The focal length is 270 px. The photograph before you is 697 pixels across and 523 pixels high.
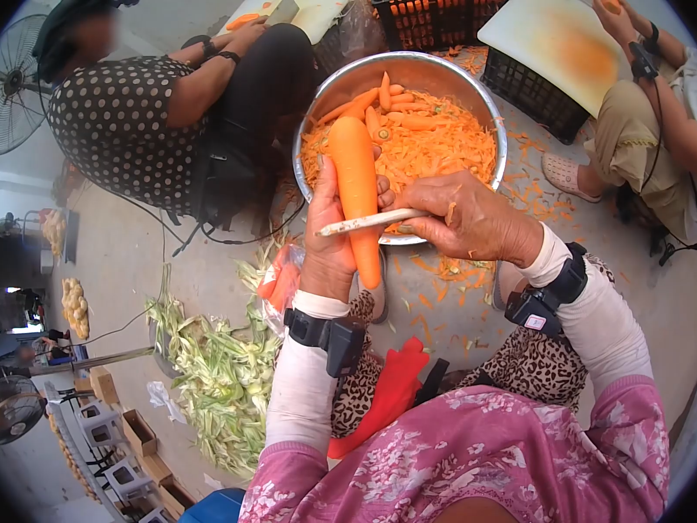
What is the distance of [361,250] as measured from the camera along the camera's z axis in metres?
0.271

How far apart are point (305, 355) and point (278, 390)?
6.2cm

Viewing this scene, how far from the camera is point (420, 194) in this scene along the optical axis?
0.713 ft

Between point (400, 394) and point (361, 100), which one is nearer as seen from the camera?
point (400, 394)

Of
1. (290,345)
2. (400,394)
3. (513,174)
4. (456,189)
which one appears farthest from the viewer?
(513,174)

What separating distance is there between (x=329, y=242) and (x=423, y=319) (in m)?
0.528

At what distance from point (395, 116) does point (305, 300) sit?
2.106 ft

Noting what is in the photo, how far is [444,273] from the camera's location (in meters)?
0.691

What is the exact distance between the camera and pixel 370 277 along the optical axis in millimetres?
276

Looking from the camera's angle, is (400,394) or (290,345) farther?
(400,394)

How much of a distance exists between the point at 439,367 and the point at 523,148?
0.661 meters

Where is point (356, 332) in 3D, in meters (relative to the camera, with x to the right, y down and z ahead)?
(0.008, 0.069, 0.253)

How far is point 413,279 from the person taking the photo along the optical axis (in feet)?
2.375

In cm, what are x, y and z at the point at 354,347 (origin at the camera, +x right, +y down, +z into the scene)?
(0.6, 8.6, 25.8)

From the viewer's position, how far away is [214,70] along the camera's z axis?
0.397 metres

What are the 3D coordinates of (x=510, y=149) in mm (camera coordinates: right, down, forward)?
(486, -330, 643)

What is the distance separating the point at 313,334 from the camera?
0.927 ft

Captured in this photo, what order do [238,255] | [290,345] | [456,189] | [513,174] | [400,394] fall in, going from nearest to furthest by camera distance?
1. [456,189]
2. [290,345]
3. [400,394]
4. [513,174]
5. [238,255]

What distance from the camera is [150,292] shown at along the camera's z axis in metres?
1.082

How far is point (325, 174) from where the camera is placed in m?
0.256

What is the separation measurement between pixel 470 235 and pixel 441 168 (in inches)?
14.74

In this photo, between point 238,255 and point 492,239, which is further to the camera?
point 238,255

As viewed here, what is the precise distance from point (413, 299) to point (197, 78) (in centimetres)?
74.9
